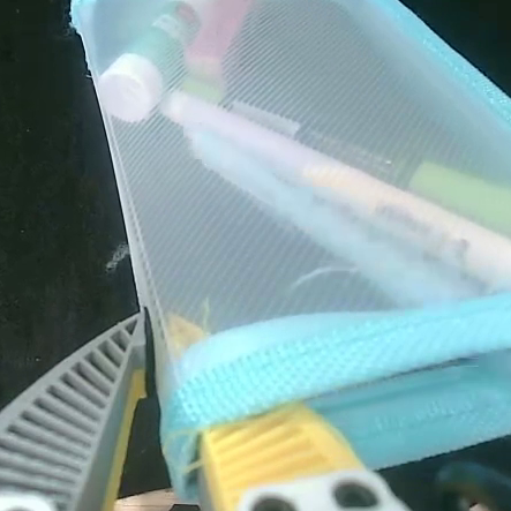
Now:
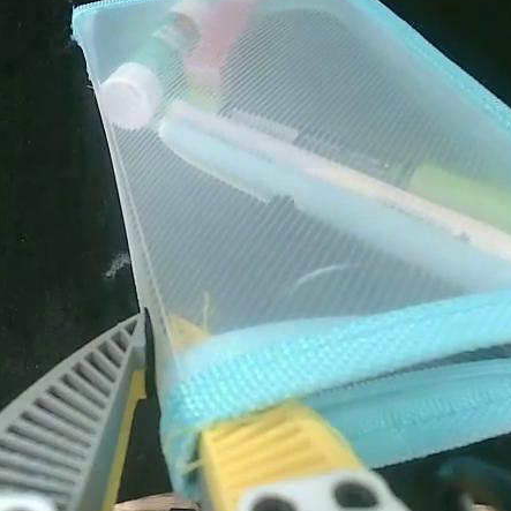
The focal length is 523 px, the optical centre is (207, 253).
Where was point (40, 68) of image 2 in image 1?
[39, 54]
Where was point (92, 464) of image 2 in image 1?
on the gripper
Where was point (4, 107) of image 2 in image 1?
[2, 95]
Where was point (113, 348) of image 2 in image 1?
on the gripper
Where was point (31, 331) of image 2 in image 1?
[32, 323]
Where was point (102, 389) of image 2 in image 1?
on the gripper
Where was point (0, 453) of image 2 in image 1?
on the gripper
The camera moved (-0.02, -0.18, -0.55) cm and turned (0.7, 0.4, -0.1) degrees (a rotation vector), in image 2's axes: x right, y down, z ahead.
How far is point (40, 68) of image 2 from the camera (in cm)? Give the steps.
Match in image 1: (39, 54)
Lens distortion: small
Without the rotation = (39, 54) rotated by (-0.7, -0.4, 0.1) degrees = (36, 61)
Parallax in y = 61 - 68 = -7 px, too small to triangulate
Depth by eye ≈ 25.8 cm
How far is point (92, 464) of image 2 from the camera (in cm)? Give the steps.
Match in image 1: it moves with the camera, so can't triangulate
Depth by eye ≈ 8.5 cm
